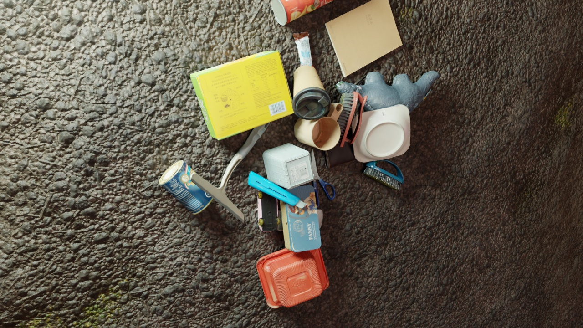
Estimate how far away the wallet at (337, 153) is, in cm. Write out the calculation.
Edge pixels: (324, 158), (353, 150)
Real size ≈ 8.3 cm
Size in the image = sqrt((353 - 324)^2 + (158 - 150)^2) = 30 px
Focal length ≈ 420 px
Distance from the camera = focal length * real size / size in the image = 420 * 8.3 / 30 = 116.2 cm
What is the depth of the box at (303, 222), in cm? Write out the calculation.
Edge pixels: (296, 187), (304, 251)
Real size ≈ 16.9 cm
Size in the image = sqrt((304 - 296)^2 + (251 - 187)^2) = 64 px
Distance from the camera = focal length * real size / size in the image = 420 * 16.9 / 64 = 110.9 cm
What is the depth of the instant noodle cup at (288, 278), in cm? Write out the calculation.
Edge pixels: (261, 284), (325, 266)
Real size ≈ 18.0 cm
Size in the image = sqrt((325 - 261)^2 + (284 - 266)^2) = 66 px
Distance from the camera = focal length * real size / size in the image = 420 * 18.0 / 66 = 114.5 cm
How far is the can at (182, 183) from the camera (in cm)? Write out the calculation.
Edge pixels: (167, 169), (208, 205)
Real size ≈ 12.7 cm
Size in the image = sqrt((208 - 167)^2 + (205 - 169)^2) = 55 px
Distance from the camera = focal length * real size / size in the image = 420 * 12.7 / 55 = 97.0 cm
